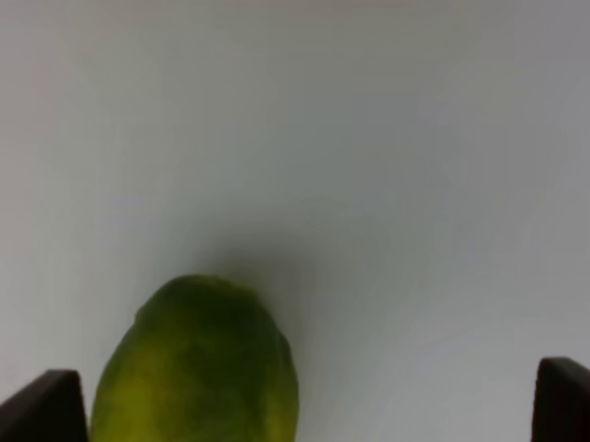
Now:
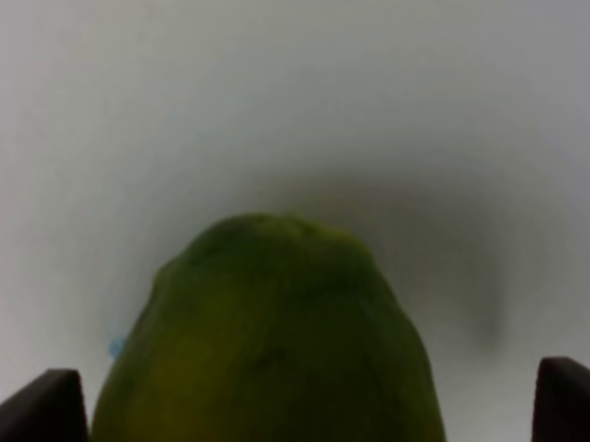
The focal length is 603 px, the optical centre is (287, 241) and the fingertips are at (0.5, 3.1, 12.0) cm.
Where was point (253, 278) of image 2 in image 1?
[185, 306]
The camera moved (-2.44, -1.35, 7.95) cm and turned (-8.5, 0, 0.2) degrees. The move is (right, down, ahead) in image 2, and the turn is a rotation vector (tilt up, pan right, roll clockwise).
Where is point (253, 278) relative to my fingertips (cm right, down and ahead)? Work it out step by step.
Match in image 1: (185, 306)
Lens distortion: small
With the camera's turn undone = (185, 306) rotated by (8.5, 0, -0.2) degrees = (186, 217)
Shift in x = 186 - 253 = -67 px
Pixels from centre = 186 - 287 = -101 px
Depth = (focal length * move right - pixels from centre * move ahead) / shift = (603 * (-2.44) - (-101) * 7.95) / (-67) = (-1471.32 - (-802.95)) / (-67) = -668.37 / (-67) = 10.0 cm
Right of the camera = (x - centre x) * depth / focal length = (253 - 287) * 10.0 / 603 = -0.6 cm
Down from the camera = (y - centre y) * depth / focal length = (278 - 241) * 10.0 / 603 = 0.6 cm
From the fingertips = (right, down, depth) - fingertips = (-0.6, 0.6, 10.0) - (0.5, 3.1, 12.0) = (-1.1, -2.5, -2.0) cm
Is that point where the fingertips would close? no
